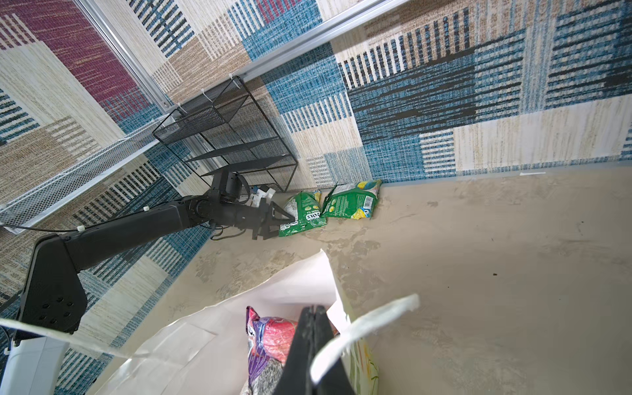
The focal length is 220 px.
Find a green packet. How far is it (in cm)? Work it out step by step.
Pixel: (352, 199)
Endpoints: (323, 203), (377, 198)
Apparent size = √((377 − 323)² + (203 − 198)²) = 54 px
Real size ≈ 14.8 cm
Distance from the camera = focal length × real size ÷ apparent size = 220 × 14.8 ÷ 54 = 60.3 cm
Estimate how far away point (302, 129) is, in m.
0.661
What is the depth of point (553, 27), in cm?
35.0
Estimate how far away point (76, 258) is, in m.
0.330
